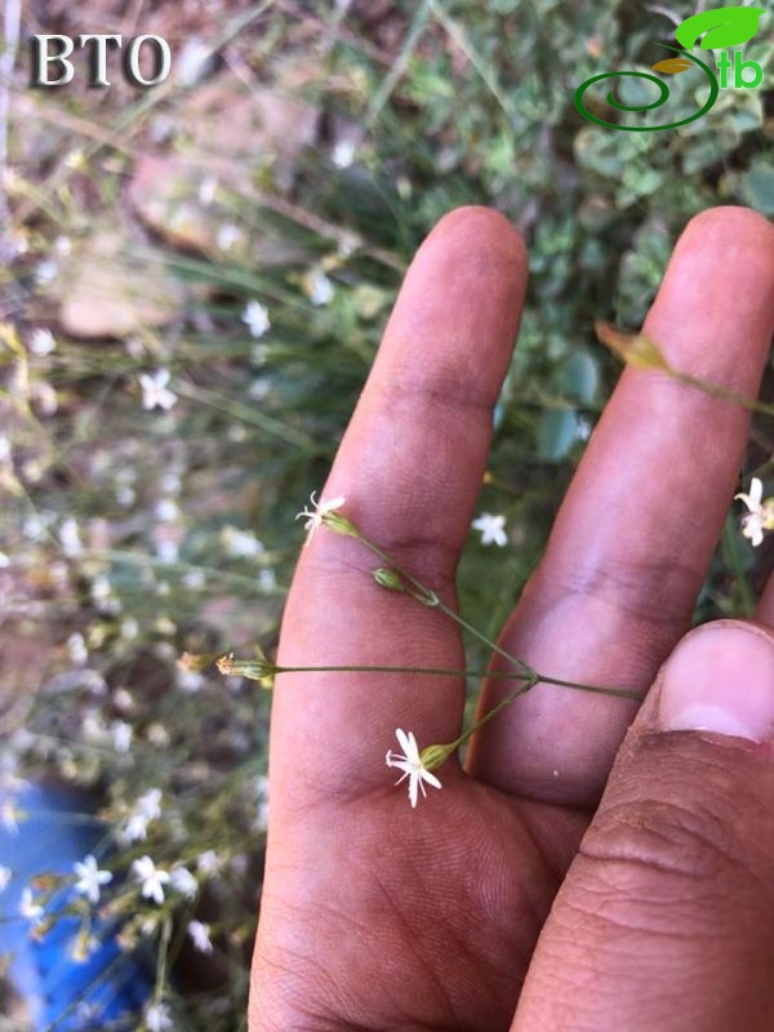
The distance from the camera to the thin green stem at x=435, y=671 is 189 millimetres.
